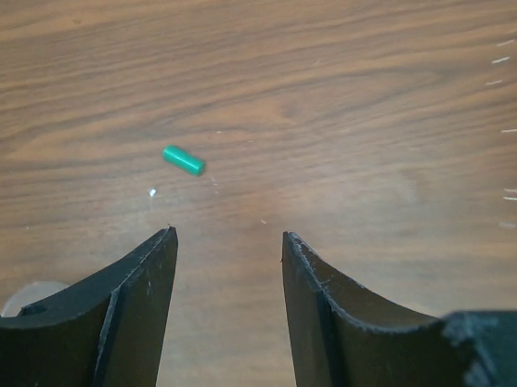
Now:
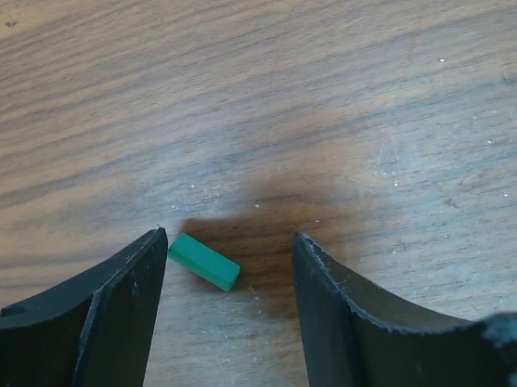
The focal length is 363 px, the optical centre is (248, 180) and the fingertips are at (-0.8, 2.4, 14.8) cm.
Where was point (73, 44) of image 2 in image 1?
[116, 36]
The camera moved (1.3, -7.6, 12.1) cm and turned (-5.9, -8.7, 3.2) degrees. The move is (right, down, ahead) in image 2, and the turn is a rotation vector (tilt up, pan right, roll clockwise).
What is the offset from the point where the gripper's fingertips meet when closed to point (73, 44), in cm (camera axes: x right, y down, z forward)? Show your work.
In image 1: (116, 36)
Lens distortion: small
With the camera's turn undone = (116, 36) rotated by (5.9, 8.7, -3.2) degrees = (162, 5)
Disparity in x = 162 - 73 = 89 px
Pixels from centre = 162 - 248 = -86 px
Depth = (focal length * move right - pixels from centre * move ahead) / disparity = (363 * 1.3 - (-86) * 12.1) / 89 = (471.9 - (-1040.6)) / 89 = 1512.5 / 89 = 17.0 cm
Right of the camera ~ -8.3 cm
Down from the camera ~ -6.5 cm
Offset = (right, down, depth) - fingertips = (-8.3, -6.5, 17.0) - (-0.8, 2.4, 14.8) = (-7.5, -8.9, 2.2) cm
Between the fingers? no
